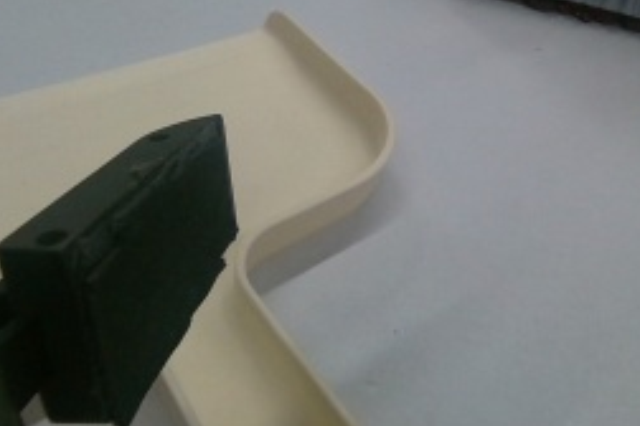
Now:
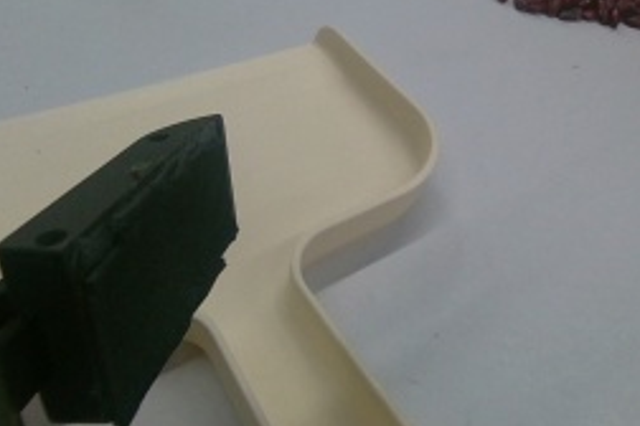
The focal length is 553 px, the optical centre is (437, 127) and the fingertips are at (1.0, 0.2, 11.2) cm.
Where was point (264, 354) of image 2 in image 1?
[207, 362]
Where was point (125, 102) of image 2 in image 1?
[56, 96]
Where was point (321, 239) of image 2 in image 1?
[271, 234]
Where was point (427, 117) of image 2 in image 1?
[383, 105]
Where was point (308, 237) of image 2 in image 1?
[257, 232]
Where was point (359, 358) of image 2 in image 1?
[310, 364]
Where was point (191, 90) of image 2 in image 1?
[130, 80]
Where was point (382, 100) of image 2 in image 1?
[335, 87]
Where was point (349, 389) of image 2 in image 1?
[298, 397]
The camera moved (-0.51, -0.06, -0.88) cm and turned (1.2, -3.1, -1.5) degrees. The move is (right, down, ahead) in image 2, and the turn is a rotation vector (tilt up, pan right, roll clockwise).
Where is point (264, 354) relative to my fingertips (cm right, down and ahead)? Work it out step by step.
Match in image 1: (207, 362)
Lens distortion: small
With the camera's turn undone = (207, 362) rotated by (-1.2, 3.1, 1.5) degrees = (233, 365)
Parallax in x = 233 - 264 = -31 px
Pixels from centre = 233 - 437 = -204 px
Depth = (focal length · move right - pixels from centre · move ahead) / parallax = (553 · (-0.51) - (-204) · (-0.88)) / (-31) = (-282.03 - 179.52) / (-31) = -461.55 / (-31) = 14.9 cm
Right of the camera = (x - centre x) · depth / focal length = (264 - 437) · 14.9 / 553 = -4.7 cm
Down from the camera = (y - centre y) · depth / focal length = (354 - 127) · 14.9 / 553 = 6.1 cm
From the fingertips = (right, down, depth) - fingertips = (-4.7, 6.1, 14.9) - (1.0, 0.2, 11.2) = (-5.7, 5.9, 3.7) cm
Between the fingers? no
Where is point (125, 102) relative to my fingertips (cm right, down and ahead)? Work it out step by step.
Match in image 1: (56, 96)
Lens distortion: small, but the parallax is too slight for a reliable depth
Depth by eye ≈ 20.5 cm
Right of the camera = (x - centre x) · depth / focal length = (125 - 437) · 20.5 / 553 = -11.6 cm
Down from the camera = (y - centre y) · depth / focal length = (102 - 127) · 20.5 / 553 = -0.9 cm
From the fingertips = (right, down, depth) - fingertips = (-11.6, -0.9, 20.5) - (1.0, 0.2, 11.2) = (-12.6, -1.1, 9.3) cm
Between the fingers? no
